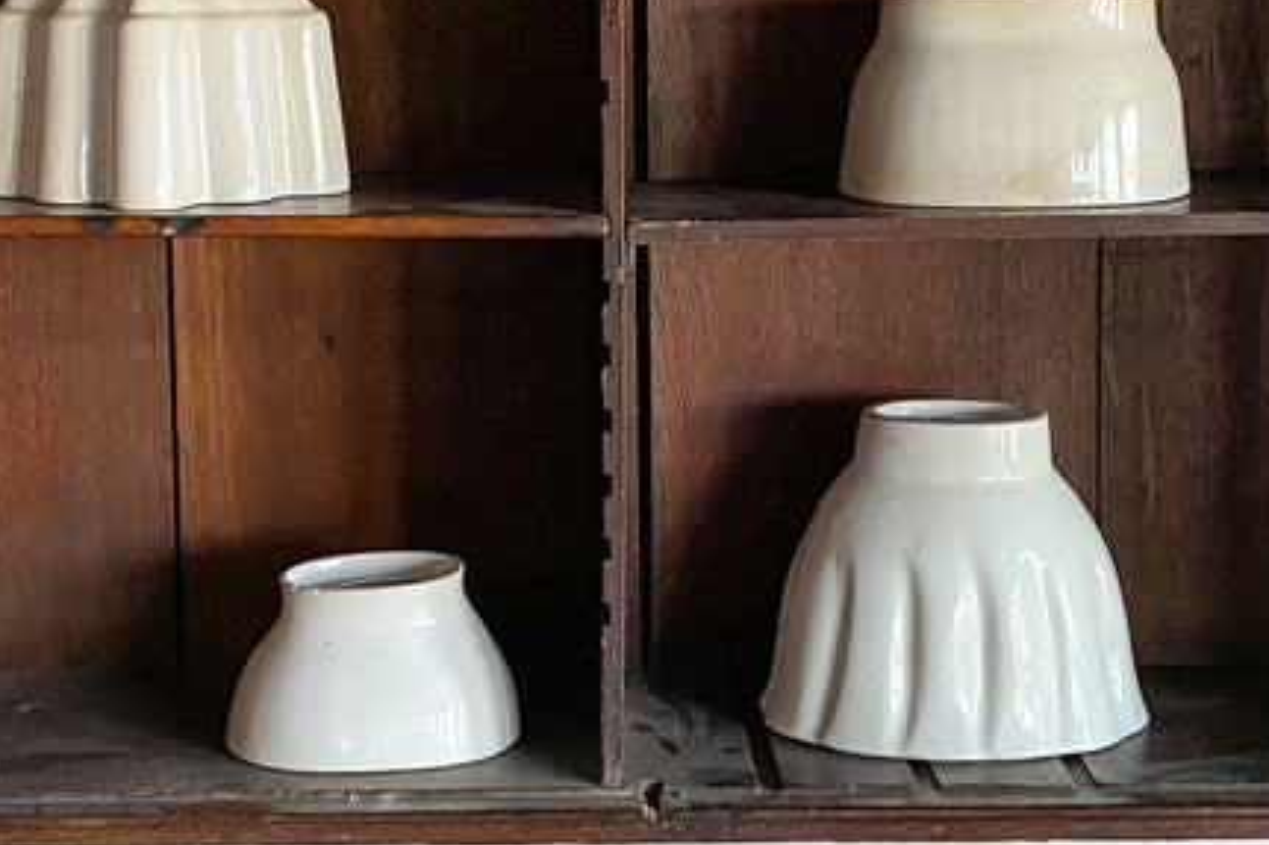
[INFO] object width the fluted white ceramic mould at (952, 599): 0.15 m
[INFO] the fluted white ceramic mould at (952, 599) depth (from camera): 1.44 m
